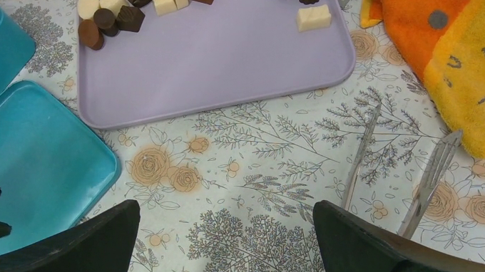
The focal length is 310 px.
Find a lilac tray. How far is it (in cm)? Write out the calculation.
Pixel: (217, 55)
Edge pixels: (78, 77), (345, 24)
Span in pixels = √((345 - 78)² + (77 - 24)²) = 272 px
True span ≈ 31.3 cm
Distance from the camera = focal length × true span / span in pixels = 310 × 31.3 / 272 = 35.7 cm
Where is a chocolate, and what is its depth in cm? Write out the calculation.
Pixel: (130, 16)
Edge pixels: (117, 17), (142, 21)
Span in pixels = √((142 - 117)² + (21 - 17)²) = 25 px
True span ≈ 2.9 cm
Distance from the camera = focal length × true span / span in pixels = 310 × 2.9 / 25 = 36.0 cm
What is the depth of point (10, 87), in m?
0.365
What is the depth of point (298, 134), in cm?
31.7
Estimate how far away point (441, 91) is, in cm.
29.6
